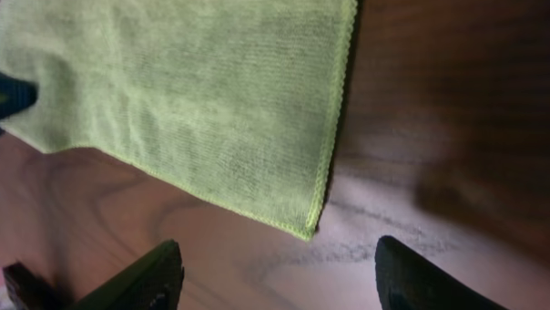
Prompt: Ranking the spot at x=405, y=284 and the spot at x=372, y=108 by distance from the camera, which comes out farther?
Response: spot at x=372, y=108

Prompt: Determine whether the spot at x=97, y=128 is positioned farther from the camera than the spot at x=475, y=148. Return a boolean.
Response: True

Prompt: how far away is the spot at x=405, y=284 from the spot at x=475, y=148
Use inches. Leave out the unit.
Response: 2.0

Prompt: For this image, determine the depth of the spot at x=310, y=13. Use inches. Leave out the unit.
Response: 4.5

